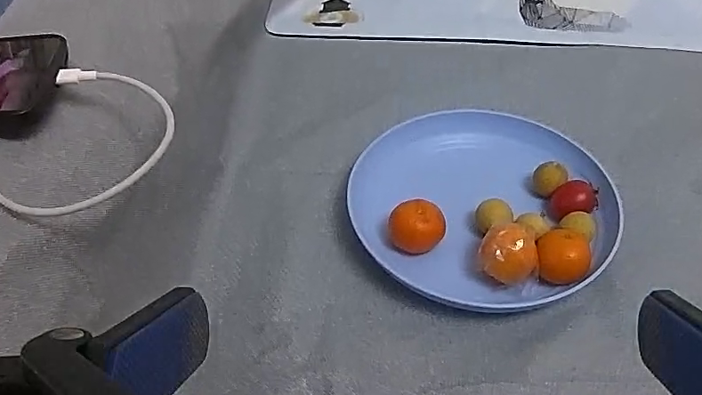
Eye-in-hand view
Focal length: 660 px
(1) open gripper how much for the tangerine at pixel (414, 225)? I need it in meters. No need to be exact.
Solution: 0.04 meters.
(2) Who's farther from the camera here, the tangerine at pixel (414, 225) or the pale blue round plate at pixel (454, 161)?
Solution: The pale blue round plate.
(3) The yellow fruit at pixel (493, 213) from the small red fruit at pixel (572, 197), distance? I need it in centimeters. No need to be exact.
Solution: 6 centimeters.
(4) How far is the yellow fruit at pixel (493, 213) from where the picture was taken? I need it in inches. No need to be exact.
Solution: 18 inches.
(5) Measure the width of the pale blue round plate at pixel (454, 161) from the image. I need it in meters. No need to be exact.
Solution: 0.19 meters.
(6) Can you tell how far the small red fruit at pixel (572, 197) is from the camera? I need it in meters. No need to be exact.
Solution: 0.46 meters.
